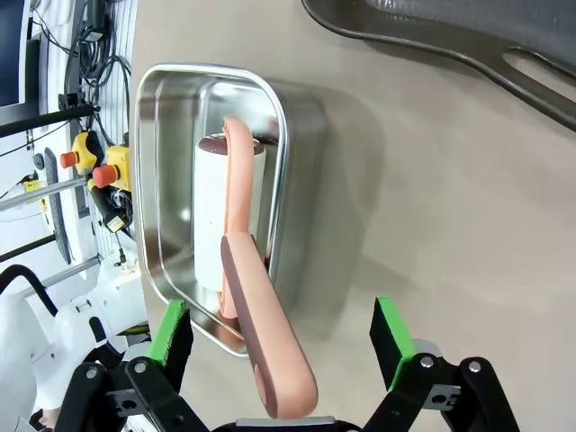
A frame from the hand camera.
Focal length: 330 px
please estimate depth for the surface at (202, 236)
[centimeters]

20.7 cm

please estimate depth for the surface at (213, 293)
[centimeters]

26.1 cm

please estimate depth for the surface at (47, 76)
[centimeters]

74.2 cm

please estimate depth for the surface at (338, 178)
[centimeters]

19.3 cm

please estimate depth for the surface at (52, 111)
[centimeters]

75.9 cm

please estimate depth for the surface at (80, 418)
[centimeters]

6.4 cm

